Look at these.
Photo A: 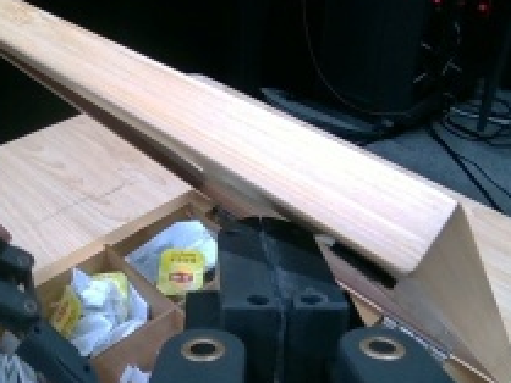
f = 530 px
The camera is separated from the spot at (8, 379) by twenty-six centimetres.
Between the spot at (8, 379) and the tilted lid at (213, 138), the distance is twenty-four centimetres.
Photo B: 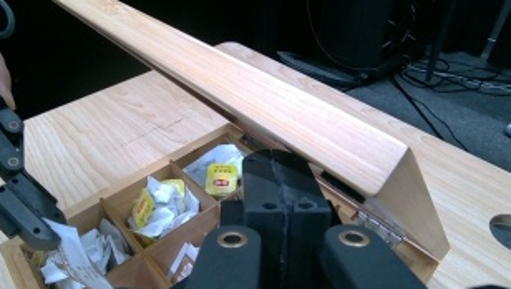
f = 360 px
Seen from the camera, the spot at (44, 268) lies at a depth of twenty-five centimetres.
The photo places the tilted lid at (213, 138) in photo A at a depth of nine centimetres.
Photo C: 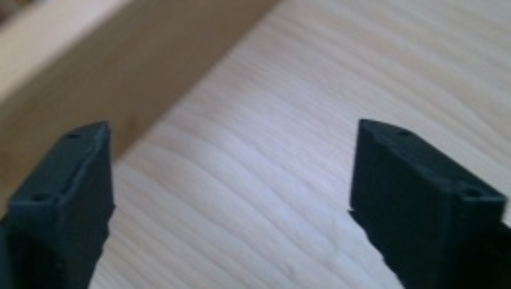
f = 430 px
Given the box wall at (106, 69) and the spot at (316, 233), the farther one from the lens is the spot at (316, 233).
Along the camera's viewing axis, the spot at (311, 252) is twenty centimetres out.
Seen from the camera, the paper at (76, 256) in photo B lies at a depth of eighteen centimetres.
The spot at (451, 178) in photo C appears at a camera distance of eight centimetres.
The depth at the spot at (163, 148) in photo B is forty-six centimetres.
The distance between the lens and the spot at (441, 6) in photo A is one hundred seventy-five centimetres.
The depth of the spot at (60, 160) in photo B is forty-four centimetres.
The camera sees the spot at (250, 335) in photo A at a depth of eight centimetres.
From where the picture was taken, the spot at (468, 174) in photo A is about one hundred sixty-six centimetres away.
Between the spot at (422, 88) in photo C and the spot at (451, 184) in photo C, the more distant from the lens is the spot at (422, 88) in photo C.
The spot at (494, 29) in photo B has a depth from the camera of one hundred ninety centimetres.
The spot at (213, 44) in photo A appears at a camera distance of one hundred fifty-five centimetres.
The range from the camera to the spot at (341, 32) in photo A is one hundred sixty-eight centimetres.
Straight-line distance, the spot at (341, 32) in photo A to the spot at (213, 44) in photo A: forty-one centimetres.
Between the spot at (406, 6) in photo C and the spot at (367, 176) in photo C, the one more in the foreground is the spot at (367, 176) in photo C.
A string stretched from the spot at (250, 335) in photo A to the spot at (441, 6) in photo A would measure one hundred eighty-eight centimetres.
